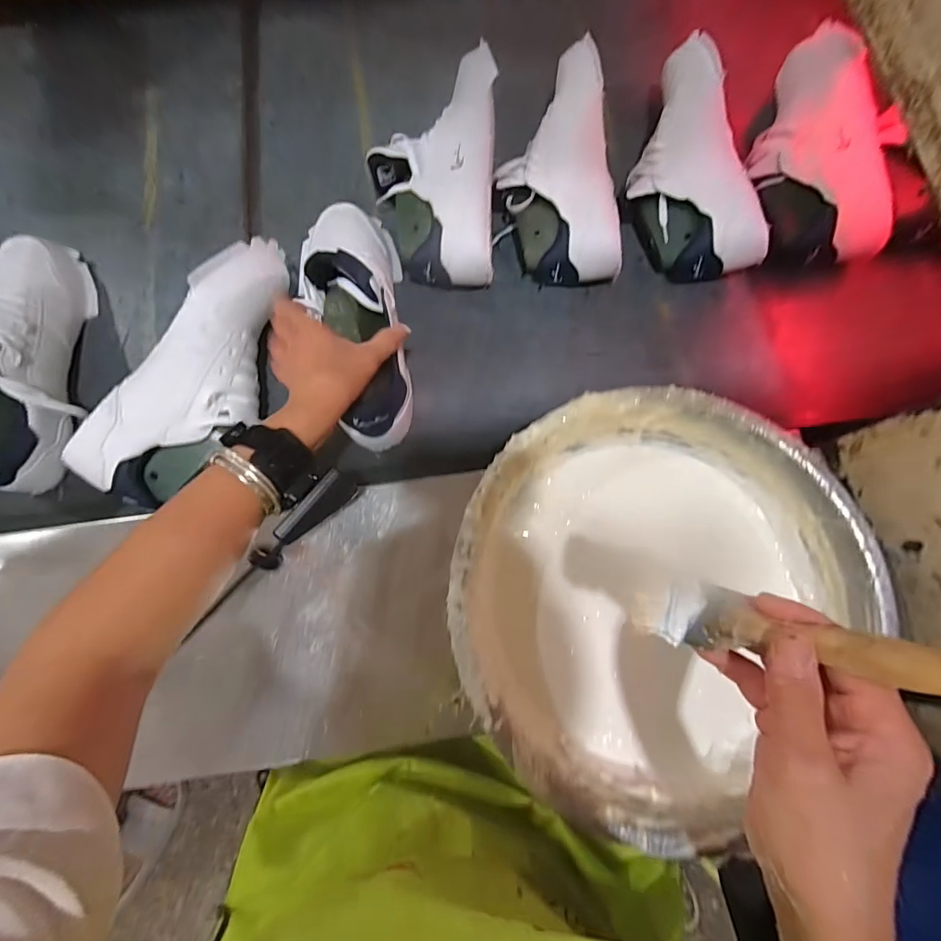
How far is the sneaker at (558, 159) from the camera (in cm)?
53.2
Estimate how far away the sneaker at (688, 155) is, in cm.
54.2
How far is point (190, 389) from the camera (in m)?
0.421
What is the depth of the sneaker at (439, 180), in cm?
53.0
